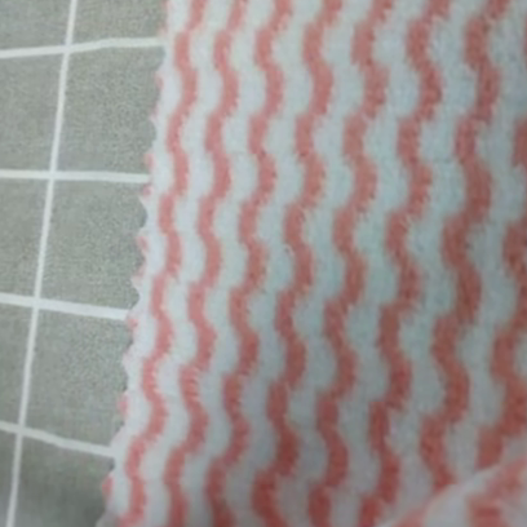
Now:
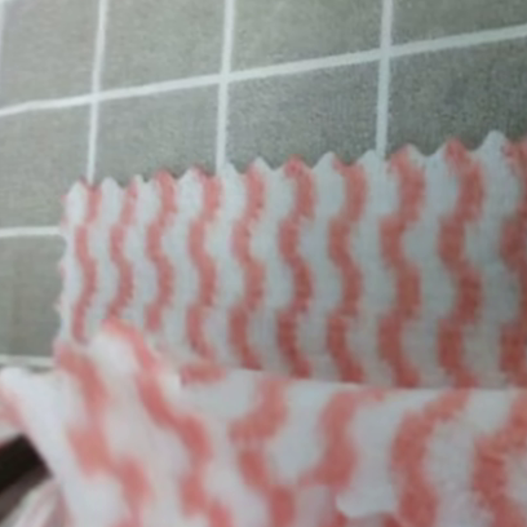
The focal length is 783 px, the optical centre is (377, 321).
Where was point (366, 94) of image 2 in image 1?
out of view
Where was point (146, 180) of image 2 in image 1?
out of view
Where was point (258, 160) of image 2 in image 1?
out of view
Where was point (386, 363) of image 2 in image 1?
[519, 171]
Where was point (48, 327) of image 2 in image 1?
[138, 140]
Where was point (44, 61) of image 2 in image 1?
out of view
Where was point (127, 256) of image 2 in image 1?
[232, 64]
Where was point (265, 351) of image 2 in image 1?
[381, 161]
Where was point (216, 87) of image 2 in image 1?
out of view
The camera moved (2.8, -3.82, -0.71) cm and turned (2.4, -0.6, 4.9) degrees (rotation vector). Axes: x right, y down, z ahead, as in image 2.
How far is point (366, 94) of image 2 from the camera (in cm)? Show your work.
In image 1: out of view, so can't triangulate
Depth by eye ≈ 19.0 cm
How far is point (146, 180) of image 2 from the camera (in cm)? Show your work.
In image 1: out of view, so can't triangulate
Depth by eye ≈ 22.2 cm
